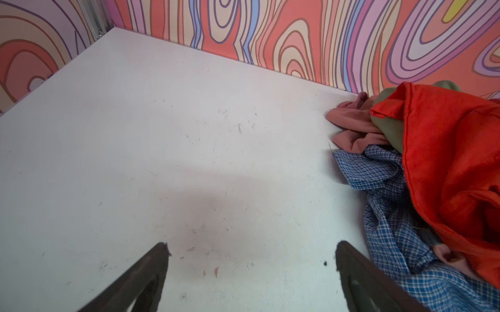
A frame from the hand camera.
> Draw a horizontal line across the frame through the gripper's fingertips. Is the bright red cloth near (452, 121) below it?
No
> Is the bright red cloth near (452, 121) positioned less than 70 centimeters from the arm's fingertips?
Yes
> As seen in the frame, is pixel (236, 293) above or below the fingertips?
Below
